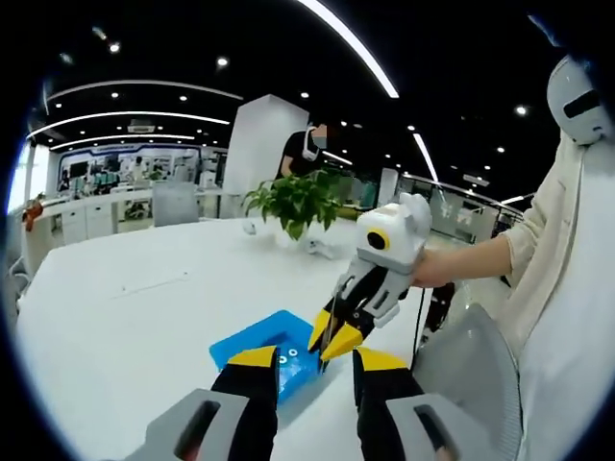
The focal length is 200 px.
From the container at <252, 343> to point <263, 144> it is 3.1 meters.
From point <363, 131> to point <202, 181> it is 3.5 meters.
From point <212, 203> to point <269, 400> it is 4.0 meters.
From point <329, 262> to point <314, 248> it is 0.1 meters.
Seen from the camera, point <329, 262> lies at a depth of 0.8 meters.
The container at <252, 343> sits 0.3 meters from the camera.
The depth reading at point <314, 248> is 0.8 meters.
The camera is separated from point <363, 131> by 3.9 meters.
